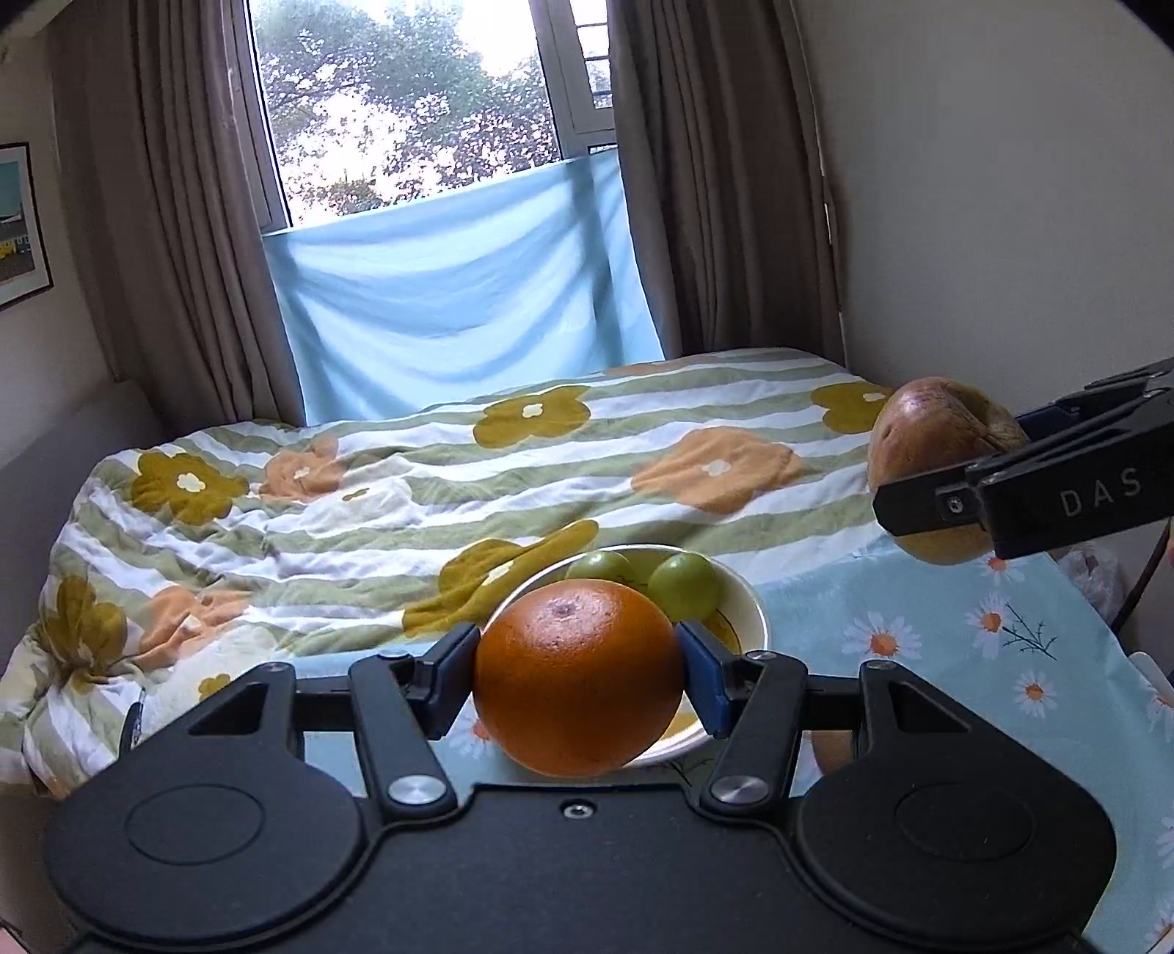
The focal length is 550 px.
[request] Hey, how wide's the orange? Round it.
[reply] 2 inches
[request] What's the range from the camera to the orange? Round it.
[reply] 5 inches
